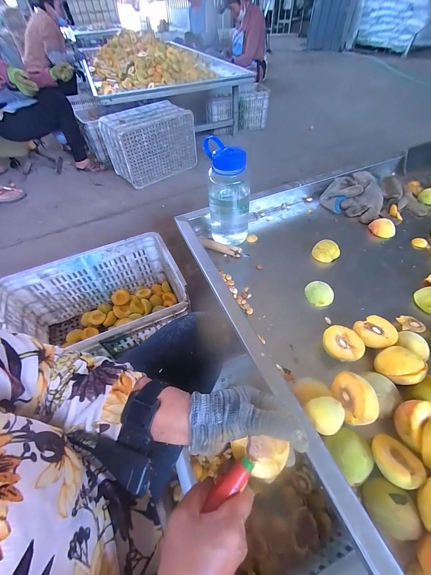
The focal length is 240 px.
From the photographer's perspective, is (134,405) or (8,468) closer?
(8,468)

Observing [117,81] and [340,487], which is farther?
[117,81]

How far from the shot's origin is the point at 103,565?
8.19 inches

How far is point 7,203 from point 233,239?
66.43 inches

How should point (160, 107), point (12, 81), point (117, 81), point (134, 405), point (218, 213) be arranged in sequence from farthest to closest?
point (117, 81)
point (160, 107)
point (12, 81)
point (218, 213)
point (134, 405)

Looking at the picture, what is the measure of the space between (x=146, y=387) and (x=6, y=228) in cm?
167.7

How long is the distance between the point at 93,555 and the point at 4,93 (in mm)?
2126

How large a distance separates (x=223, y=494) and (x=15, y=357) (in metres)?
0.24

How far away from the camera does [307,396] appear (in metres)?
0.34

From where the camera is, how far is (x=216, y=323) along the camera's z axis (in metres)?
0.47

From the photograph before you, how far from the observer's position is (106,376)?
273 millimetres

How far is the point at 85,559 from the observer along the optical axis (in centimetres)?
19.8

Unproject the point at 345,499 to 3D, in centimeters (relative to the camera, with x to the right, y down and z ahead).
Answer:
(14.0, 22.8, 25.3)

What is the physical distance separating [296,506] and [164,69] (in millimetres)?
2253

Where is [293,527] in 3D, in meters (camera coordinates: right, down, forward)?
(0.145, 0.444, 0.435)

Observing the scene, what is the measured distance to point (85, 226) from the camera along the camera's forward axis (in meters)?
1.35

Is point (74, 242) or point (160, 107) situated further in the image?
point (160, 107)

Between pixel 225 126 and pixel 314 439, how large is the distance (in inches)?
86.83

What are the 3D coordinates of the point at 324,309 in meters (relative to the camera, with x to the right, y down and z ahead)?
(0.221, 0.044, 0.478)

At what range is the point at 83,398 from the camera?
0.857ft

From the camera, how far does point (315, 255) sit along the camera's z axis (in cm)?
55.0

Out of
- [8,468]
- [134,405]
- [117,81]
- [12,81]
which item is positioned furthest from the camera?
[117,81]

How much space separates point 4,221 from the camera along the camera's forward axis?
1436 mm
